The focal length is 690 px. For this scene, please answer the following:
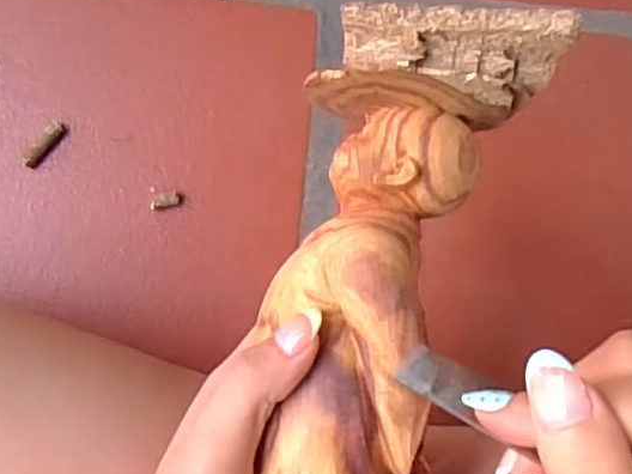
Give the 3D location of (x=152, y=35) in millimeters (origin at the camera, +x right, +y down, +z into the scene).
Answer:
(-96, -118, 412)

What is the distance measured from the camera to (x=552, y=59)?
226mm

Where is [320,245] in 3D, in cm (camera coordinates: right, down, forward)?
(0.2, 0.3, 23.4)

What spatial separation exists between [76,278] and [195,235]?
0.070 m

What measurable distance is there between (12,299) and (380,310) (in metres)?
0.250

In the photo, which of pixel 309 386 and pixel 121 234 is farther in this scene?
pixel 121 234

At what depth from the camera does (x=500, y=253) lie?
15.19 inches

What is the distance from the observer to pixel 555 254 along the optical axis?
0.386 m

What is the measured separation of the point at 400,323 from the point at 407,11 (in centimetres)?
10.0

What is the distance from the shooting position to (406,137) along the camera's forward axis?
238 mm

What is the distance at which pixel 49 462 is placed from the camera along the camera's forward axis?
0.860 ft

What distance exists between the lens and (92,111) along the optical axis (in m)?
0.407

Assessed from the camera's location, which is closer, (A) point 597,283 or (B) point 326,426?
(B) point 326,426

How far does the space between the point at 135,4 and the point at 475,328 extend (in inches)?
10.80

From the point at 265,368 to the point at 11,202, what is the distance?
0.807 ft

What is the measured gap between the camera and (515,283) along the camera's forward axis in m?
0.385

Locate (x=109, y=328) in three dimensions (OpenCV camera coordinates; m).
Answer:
(-0.112, 0.050, 0.381)

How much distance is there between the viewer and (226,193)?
39.9 cm

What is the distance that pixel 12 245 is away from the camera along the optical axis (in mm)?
394

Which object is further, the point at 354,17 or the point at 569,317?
the point at 569,317

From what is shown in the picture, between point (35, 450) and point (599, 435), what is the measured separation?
0.670 ft
